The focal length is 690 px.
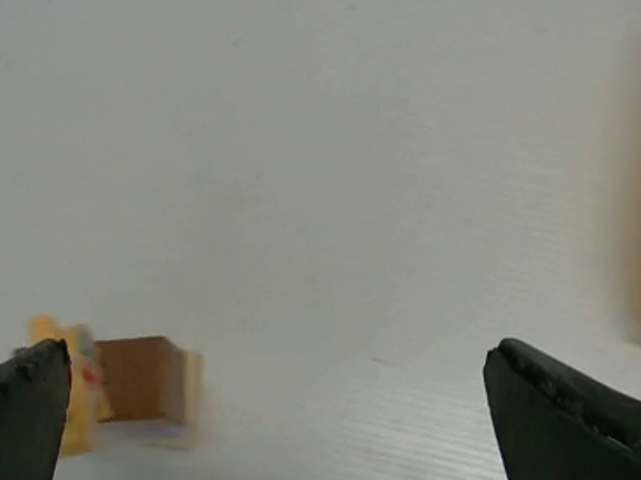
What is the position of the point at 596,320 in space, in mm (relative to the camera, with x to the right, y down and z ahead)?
(132, 39, 335)

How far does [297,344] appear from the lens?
342mm

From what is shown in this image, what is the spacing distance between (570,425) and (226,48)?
34.0 cm

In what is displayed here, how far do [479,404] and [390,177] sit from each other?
0.124 m

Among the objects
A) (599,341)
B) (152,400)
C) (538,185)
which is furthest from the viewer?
(538,185)

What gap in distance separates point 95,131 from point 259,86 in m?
0.098

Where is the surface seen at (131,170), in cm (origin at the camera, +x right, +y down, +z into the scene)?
(-10.6, -3.9, 38.0)

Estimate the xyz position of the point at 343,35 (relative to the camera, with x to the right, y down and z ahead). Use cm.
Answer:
(1.3, -11.8, 39.8)

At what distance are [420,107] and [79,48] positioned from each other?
0.680 ft

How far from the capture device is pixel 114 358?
246mm

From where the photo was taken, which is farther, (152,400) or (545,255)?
(545,255)

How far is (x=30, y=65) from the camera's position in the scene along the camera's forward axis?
0.409 meters

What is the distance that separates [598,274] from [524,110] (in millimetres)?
96

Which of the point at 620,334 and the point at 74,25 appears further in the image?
the point at 74,25

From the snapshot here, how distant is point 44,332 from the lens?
1.160 feet

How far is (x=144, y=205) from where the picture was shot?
1.223 ft

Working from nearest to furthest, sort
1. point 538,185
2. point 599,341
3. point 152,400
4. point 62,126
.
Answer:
point 152,400, point 599,341, point 538,185, point 62,126

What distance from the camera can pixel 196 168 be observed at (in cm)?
37.8

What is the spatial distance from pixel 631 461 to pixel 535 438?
0.034 metres

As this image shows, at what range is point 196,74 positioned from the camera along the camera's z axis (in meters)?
0.397

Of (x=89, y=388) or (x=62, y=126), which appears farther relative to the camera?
(x=62, y=126)

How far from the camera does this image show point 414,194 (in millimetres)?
363

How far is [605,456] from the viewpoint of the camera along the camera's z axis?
0.316 feet
